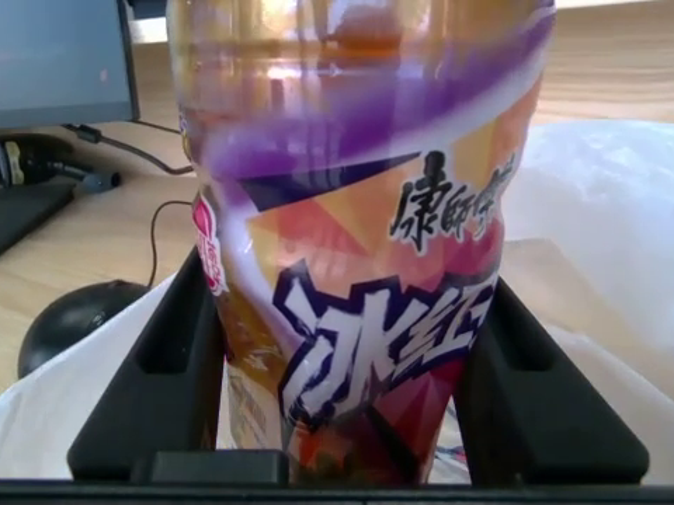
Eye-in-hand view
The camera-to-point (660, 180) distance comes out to 6.2 in.
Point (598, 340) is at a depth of 8.3 in.
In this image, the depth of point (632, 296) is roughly 5.9 in.
